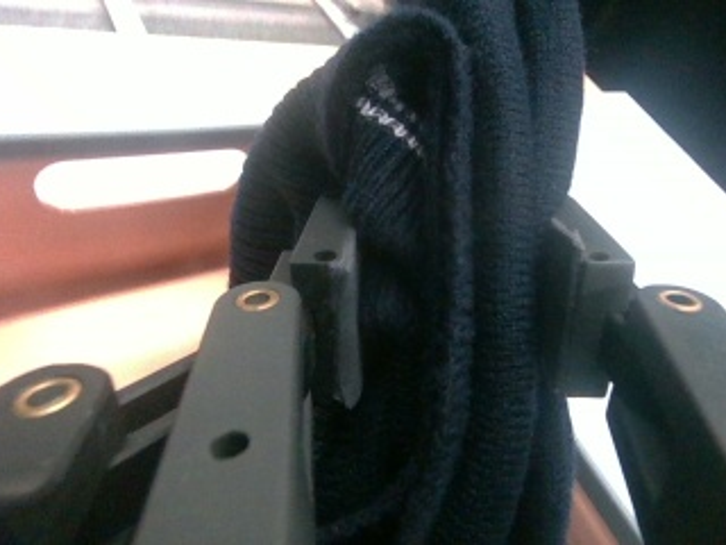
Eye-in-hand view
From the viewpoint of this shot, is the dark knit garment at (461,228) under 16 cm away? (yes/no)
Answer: Yes.
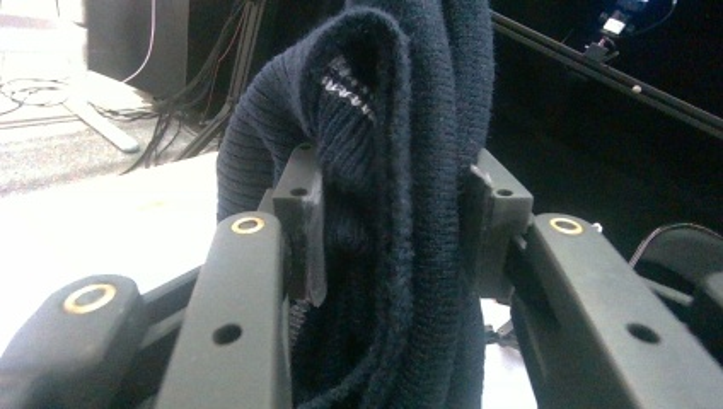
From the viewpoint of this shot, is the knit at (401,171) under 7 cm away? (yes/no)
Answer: No.
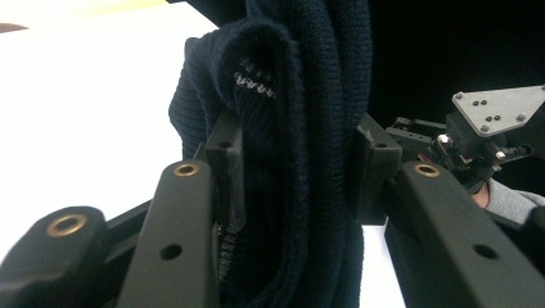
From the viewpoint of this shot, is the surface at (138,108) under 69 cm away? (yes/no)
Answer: Yes.
